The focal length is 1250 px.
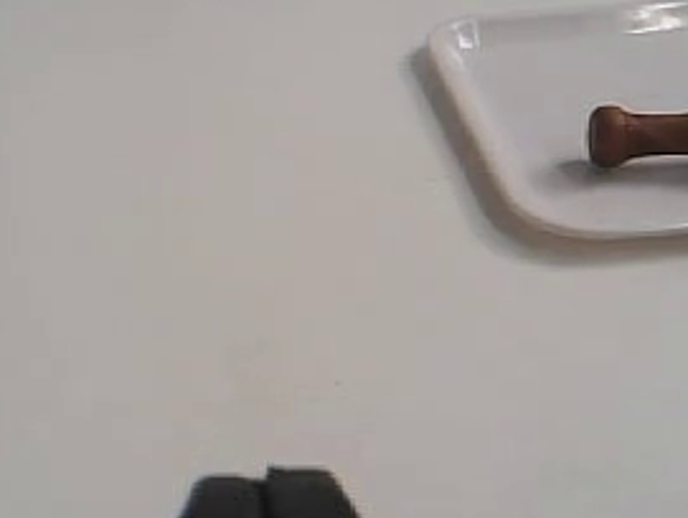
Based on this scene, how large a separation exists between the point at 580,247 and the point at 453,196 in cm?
5.4

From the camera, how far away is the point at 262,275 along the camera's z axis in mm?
444

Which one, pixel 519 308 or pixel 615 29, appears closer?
pixel 519 308

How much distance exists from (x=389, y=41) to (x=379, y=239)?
148mm

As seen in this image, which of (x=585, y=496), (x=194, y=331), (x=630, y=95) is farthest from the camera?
(x=630, y=95)

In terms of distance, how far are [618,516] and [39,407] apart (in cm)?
18.4

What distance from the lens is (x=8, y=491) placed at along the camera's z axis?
1.240 ft

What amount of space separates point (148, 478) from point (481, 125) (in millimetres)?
207

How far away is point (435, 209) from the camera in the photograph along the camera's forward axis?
18.29 inches

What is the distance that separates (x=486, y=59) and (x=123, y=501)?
0.269 meters

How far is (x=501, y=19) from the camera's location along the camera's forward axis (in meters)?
0.563

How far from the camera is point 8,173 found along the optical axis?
1.662ft

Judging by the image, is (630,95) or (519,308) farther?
(630,95)

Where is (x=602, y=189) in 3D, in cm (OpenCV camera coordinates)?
(9.4, -2.5, 46.6)

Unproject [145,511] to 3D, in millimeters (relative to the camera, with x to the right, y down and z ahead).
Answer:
(-59, 75, 367)

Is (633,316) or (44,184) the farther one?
(44,184)

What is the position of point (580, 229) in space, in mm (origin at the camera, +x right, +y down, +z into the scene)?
(82, -10, 443)

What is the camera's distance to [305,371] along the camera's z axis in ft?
1.324

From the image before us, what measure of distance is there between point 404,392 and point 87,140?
7.96 inches

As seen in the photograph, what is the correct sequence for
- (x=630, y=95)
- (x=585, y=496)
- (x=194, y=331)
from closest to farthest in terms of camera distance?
(x=585, y=496)
(x=194, y=331)
(x=630, y=95)

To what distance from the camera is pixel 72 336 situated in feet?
1.399

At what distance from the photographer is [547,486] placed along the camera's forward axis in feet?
1.181

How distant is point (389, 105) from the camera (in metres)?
0.526
